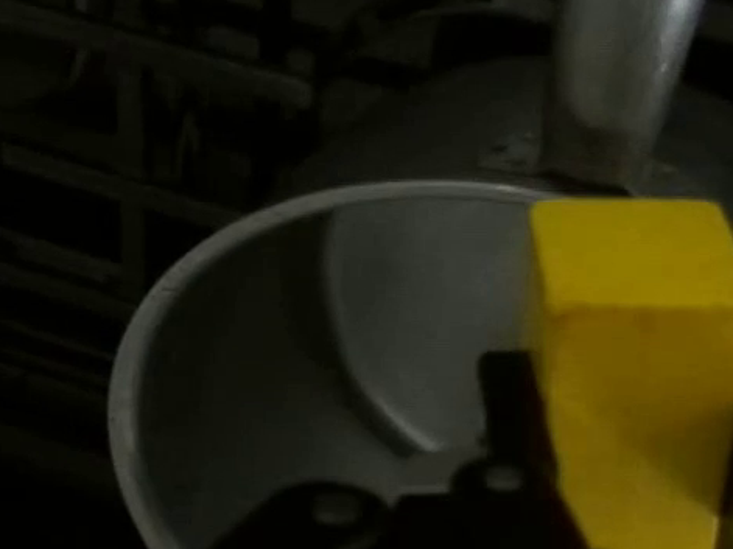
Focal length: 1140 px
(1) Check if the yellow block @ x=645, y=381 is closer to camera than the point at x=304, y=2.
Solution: yes
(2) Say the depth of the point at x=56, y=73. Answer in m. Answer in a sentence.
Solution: From the viewpoint of this photo, the point at x=56, y=73 is 0.361 metres away.
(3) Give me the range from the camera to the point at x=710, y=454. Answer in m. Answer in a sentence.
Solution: Seen from the camera, the point at x=710, y=454 lies at a depth of 0.160 metres.
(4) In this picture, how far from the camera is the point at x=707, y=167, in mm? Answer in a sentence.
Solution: Relative to the camera, the point at x=707, y=167 sits at a depth of 218 millimetres.
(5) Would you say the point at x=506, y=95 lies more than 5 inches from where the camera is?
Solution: yes
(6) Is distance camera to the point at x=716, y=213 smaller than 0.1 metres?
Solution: no
